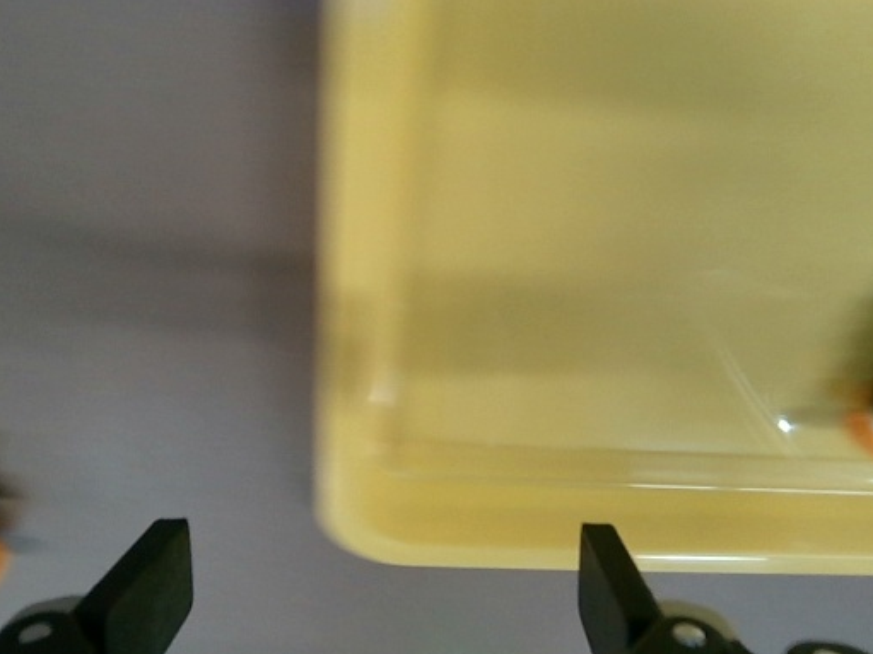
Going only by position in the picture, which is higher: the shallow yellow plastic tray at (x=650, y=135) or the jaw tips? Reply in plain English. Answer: In the picture, the shallow yellow plastic tray at (x=650, y=135) appears higher than the jaw tips.
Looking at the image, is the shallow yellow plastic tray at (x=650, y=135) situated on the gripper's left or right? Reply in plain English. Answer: That's right.
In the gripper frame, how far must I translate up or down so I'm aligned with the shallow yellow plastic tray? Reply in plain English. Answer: About 10.6 cm up.
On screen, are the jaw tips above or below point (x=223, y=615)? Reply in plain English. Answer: In the shot, the jaw tips are above point (x=223, y=615).
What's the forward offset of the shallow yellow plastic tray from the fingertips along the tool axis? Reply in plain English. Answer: It's 5.9 cm.
